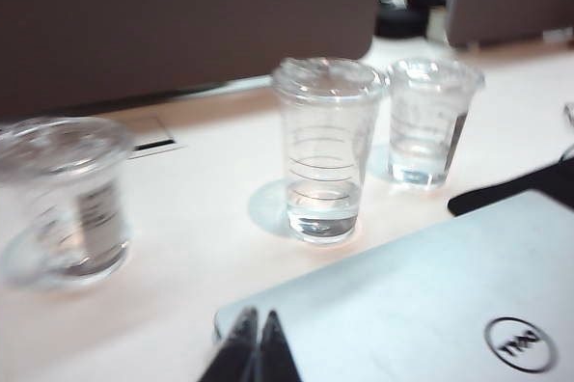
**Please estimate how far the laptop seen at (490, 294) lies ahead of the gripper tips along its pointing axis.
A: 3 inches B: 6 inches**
B

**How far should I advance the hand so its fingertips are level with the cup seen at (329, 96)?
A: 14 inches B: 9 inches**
B

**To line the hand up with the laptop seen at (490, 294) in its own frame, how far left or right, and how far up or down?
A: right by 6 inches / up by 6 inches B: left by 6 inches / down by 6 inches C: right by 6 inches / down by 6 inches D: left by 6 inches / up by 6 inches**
C

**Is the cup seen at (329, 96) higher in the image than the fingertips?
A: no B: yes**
B

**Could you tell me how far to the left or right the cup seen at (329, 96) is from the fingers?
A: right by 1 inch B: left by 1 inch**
A

